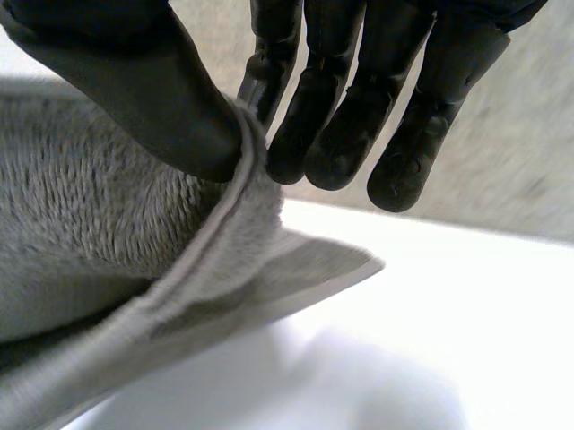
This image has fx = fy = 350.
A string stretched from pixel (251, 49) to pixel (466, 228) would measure 0.464 m.
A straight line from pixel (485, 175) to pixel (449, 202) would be 0.062 m long.
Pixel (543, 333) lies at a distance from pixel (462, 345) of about 0.080 m.
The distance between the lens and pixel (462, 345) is 0.300 m.
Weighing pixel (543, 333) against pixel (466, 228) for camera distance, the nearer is pixel (543, 333).
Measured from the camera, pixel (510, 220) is 0.501 m away.
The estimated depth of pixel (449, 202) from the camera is 0.534 m.
